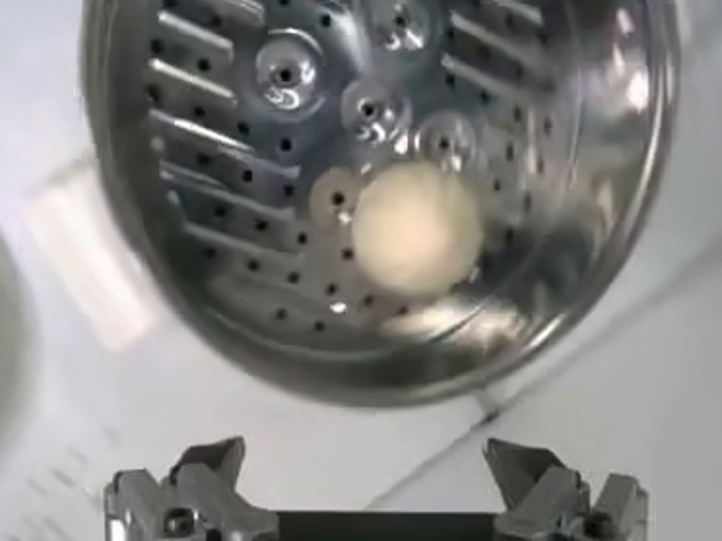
### Depth of point column 416, row 282 minus depth of point column 210, row 501? Report lengths in meters. Just the number.
0.202

### Answer this for the image: point column 59, row 158 closer to the camera than point column 536, row 311? (Y/N)
N

### distance from camera to point column 63, row 59? Report lengths in meters. Just the number.
0.441

### Estimate, in the real 3D scene, the distance from point column 59, row 158 to point column 416, row 282. Report lengths in meters. Just the number.
0.272

### Camera distance of point column 323, row 140? Report lengths in meters. Just the number.
0.365

### How far away does point column 583, row 421 sit from the point where this was shot? Report lengths in meters. Just the number.
0.553

